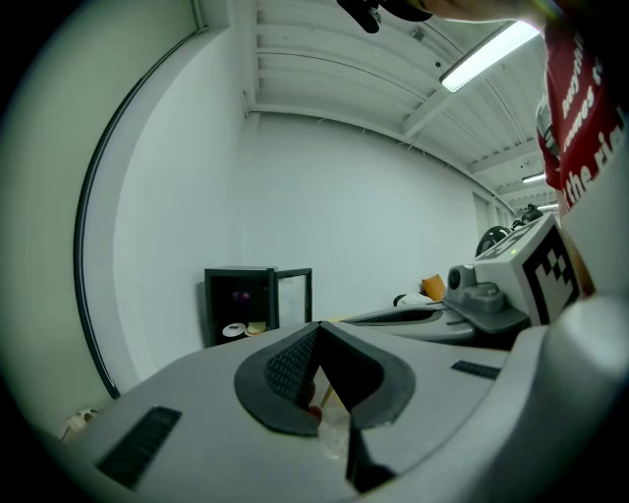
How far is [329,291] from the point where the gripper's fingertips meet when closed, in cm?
137.5

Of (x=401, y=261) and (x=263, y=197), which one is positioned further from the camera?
(x=401, y=261)

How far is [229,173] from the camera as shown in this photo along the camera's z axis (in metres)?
1.130

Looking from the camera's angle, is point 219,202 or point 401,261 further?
point 401,261

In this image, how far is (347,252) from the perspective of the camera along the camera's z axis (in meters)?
1.476

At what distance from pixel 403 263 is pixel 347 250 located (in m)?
0.753

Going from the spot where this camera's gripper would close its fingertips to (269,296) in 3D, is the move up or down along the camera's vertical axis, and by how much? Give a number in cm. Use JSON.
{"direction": "down", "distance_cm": 18.0}

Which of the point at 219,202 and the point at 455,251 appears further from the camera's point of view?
the point at 455,251

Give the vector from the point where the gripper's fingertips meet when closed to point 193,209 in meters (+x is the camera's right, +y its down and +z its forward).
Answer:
(-0.717, -0.275, 0.578)

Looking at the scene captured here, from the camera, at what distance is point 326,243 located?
1434mm

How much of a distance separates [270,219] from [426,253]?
76.02 inches

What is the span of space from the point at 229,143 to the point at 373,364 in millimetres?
1560

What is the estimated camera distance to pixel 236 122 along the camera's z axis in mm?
1031

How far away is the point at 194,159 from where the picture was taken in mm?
610

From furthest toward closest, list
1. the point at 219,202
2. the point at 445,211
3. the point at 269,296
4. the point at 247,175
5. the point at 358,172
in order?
the point at 445,211, the point at 358,172, the point at 247,175, the point at 219,202, the point at 269,296

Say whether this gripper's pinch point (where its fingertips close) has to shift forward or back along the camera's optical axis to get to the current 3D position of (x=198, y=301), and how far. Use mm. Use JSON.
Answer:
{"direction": "forward", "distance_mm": 629}

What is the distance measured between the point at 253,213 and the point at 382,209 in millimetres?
1372

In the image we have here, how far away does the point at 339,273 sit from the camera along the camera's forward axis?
57.21 inches

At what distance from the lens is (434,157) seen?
1881 millimetres

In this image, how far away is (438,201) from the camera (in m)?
1.823

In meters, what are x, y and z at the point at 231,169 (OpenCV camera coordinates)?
(-0.790, -0.727, 1.157)

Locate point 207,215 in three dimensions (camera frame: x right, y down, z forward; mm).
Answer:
(-745, -224, 864)

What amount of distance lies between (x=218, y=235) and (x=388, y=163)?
6.691ft

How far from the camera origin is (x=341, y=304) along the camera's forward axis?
1453mm

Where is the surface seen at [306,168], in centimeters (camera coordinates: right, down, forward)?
(-11.9, -82.3, 141.3)

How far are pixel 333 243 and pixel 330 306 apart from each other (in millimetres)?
631

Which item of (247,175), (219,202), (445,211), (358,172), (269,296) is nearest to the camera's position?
(269,296)
